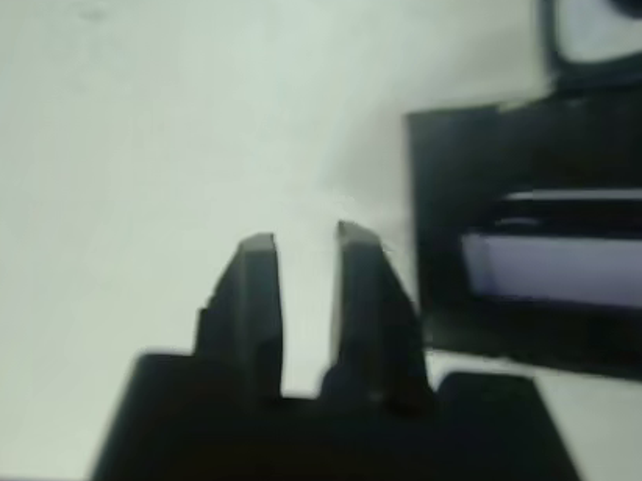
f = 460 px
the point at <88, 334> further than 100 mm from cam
yes

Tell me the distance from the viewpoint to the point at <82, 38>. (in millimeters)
roughly 160 mm

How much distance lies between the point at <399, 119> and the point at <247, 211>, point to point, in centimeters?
roughly 5.7 cm

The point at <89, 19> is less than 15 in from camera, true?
yes

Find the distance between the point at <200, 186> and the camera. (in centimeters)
roughly 15.6 cm

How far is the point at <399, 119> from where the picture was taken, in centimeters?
roughly 11.9 cm

